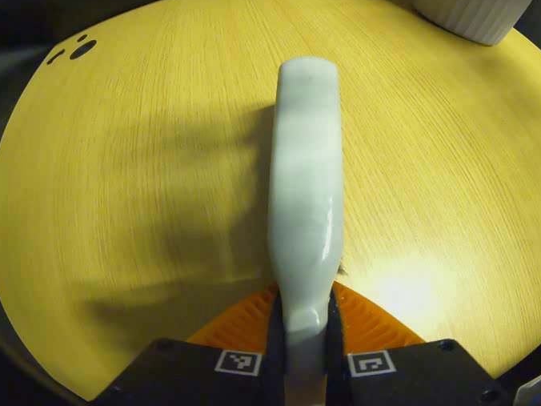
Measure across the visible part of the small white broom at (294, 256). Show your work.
Actual span ≈ 3.1 cm
Edges: (270, 256), (341, 256)
Span in the image = 341 − 270 = 71 px
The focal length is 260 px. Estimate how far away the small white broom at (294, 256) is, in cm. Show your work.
Distance = focal length × actual span / span in the image = 260 × 3.1 / 71 = 11.4 cm
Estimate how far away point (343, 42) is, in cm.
22.9
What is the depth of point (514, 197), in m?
0.165
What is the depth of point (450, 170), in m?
0.172
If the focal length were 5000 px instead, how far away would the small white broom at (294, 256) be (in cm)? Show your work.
Distance = focal length × actual span / span in the image = 5000 × 3.1 / 71 = 218.3 cm
